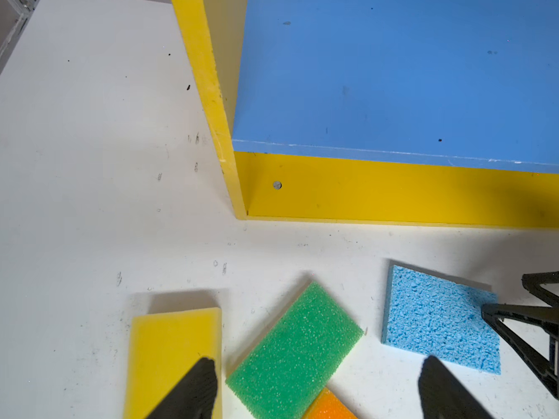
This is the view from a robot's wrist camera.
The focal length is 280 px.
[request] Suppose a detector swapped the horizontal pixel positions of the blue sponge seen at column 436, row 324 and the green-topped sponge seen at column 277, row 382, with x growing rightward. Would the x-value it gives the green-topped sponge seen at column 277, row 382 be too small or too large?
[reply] too large
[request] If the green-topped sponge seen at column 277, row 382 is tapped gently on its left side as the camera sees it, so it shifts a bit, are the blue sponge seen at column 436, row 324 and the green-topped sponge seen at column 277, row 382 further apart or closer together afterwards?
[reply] closer together
